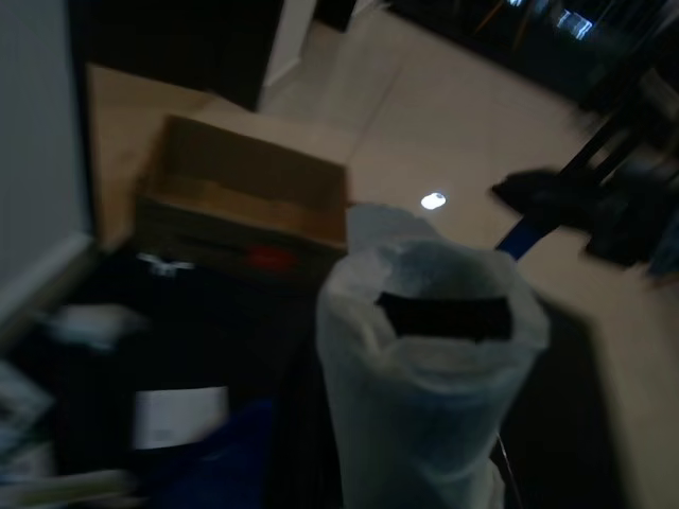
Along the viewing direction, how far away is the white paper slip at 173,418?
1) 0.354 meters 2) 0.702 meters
2
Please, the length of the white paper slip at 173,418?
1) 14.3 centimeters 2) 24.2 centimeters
1
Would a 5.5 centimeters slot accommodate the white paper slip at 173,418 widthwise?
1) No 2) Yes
1
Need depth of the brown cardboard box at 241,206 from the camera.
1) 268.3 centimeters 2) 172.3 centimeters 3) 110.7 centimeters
3
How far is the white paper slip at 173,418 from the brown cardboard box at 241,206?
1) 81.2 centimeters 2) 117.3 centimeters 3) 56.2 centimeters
3
